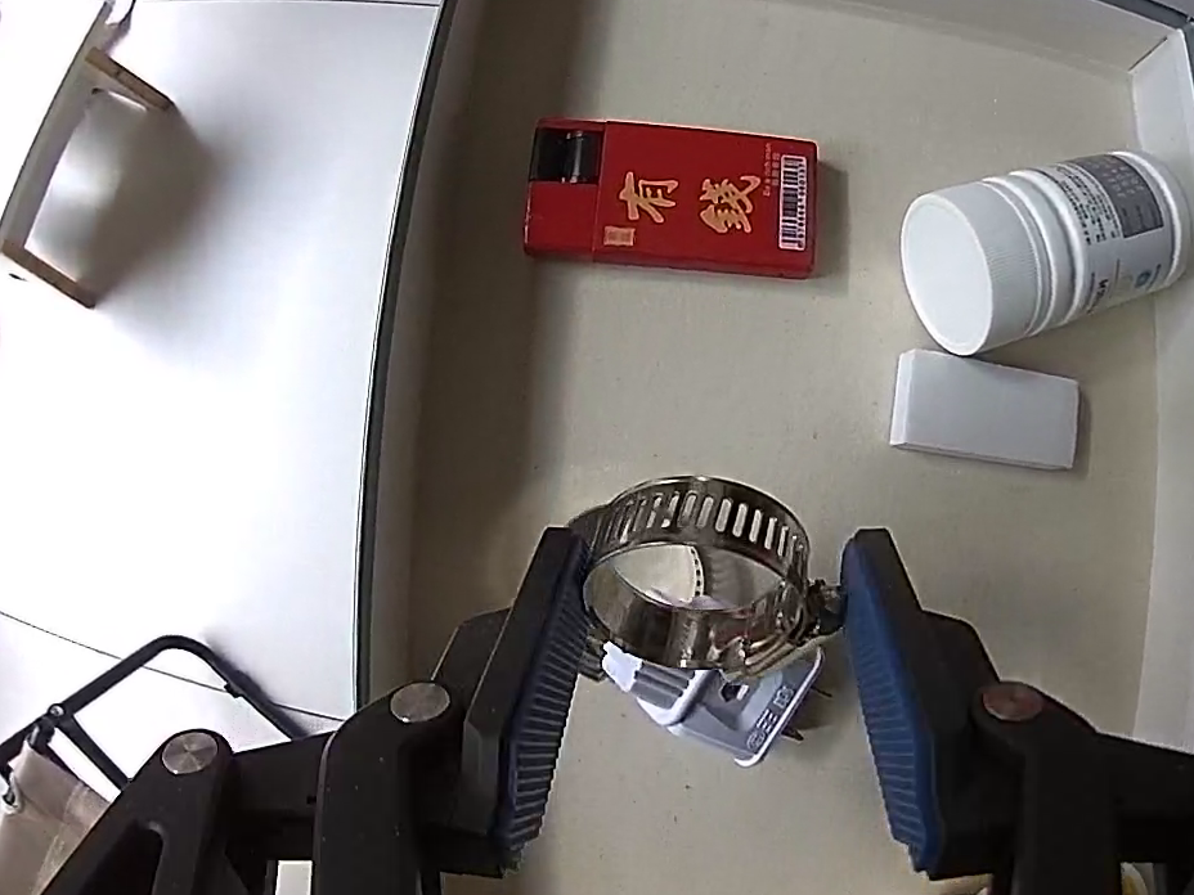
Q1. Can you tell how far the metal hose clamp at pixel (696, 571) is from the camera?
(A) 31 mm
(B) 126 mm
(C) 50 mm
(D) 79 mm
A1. B

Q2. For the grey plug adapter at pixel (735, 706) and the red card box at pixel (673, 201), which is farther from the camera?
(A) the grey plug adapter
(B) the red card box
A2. B

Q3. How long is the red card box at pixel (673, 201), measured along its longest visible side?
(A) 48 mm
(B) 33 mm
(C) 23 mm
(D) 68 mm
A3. D

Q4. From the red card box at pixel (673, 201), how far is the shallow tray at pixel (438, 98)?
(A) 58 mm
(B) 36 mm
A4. A

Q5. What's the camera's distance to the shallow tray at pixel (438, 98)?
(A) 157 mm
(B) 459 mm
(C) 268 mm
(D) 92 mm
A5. A

